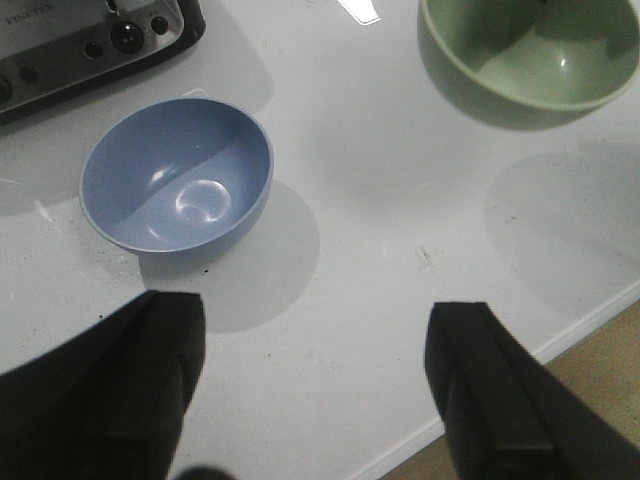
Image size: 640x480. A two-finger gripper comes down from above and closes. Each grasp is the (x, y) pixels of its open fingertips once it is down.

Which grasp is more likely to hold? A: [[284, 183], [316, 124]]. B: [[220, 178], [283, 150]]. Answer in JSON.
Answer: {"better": "B", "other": "finger_hits_object"}

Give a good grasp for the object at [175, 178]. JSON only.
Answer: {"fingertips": [[205, 183], [257, 115]]}

